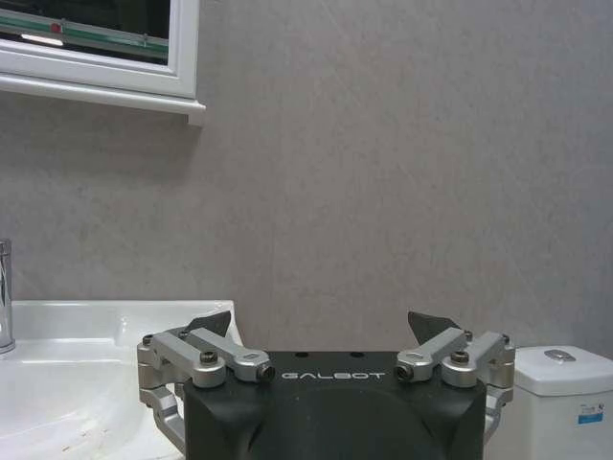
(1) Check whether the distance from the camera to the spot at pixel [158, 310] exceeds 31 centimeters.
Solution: Yes
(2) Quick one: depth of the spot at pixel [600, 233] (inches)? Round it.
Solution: 44 inches
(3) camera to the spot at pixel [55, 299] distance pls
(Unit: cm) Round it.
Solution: 72 centimeters
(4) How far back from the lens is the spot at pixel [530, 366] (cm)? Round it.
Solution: 91 centimeters
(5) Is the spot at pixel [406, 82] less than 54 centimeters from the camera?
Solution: No
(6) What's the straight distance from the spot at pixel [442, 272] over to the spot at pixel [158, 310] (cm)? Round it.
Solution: 69 centimeters
